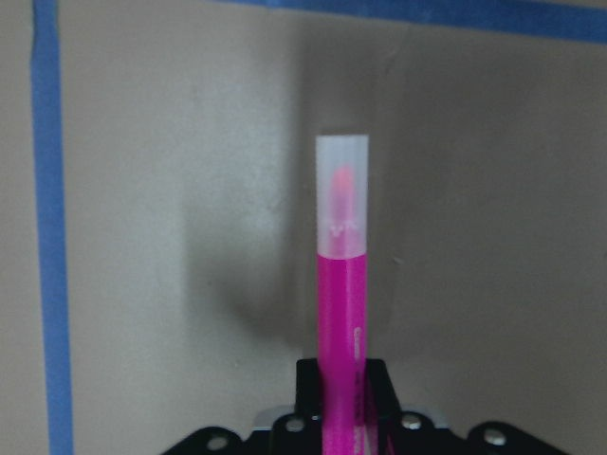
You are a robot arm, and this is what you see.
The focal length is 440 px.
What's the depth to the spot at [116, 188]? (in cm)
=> 15.6
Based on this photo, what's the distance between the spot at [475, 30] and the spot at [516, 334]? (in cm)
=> 10.9
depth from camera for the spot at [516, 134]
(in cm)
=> 14.9
